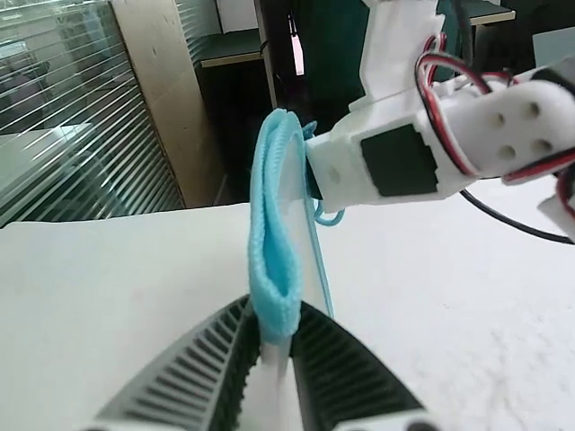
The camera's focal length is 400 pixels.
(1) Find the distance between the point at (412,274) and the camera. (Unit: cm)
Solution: 38.8 cm, roughly.
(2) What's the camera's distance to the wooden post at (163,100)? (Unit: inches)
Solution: Depth: 51.4 in.
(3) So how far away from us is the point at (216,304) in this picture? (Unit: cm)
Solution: 39.2 cm.
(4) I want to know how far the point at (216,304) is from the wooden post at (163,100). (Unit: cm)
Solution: I get 107.6 cm.
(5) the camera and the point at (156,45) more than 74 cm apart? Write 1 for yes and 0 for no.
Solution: 1
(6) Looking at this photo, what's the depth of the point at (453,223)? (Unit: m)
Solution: 0.446 m from the camera.
